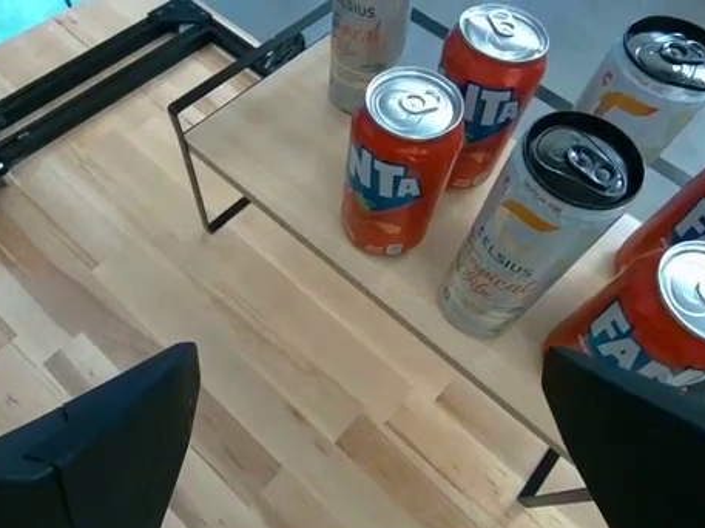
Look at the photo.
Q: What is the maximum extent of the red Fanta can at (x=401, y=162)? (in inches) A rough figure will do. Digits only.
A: 5
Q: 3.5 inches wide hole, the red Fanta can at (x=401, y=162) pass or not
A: yes
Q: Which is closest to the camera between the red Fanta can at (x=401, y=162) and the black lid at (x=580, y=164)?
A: black lid
